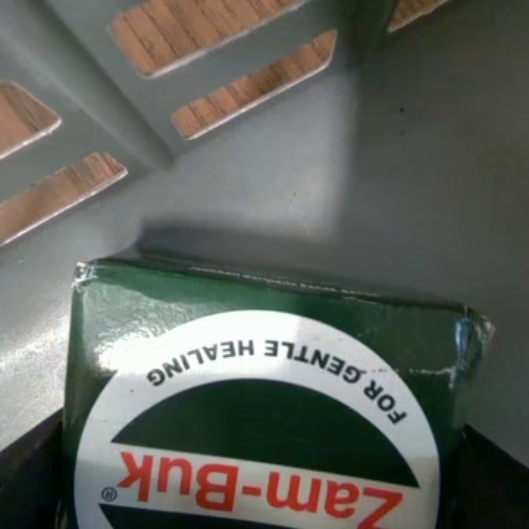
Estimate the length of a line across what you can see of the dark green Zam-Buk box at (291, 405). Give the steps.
Physical size ~ 6.5 cm
Opposite edges: (66, 389), (462, 418)
Size in pixels = sqrt((462 - 66)**2 + (418 - 389)**2) = 397 px
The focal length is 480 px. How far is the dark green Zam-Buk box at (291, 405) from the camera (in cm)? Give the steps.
Depth = focal length * physical size / size in pixels = 480 * 6.5 / 397 = 7.9 cm
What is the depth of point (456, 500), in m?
0.065
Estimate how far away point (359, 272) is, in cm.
11.2
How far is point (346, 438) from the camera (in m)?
0.077
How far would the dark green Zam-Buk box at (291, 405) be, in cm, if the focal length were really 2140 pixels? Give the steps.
Depth = focal length * physical size / size in pixels = 2140 * 6.5 / 397 = 35.0 cm
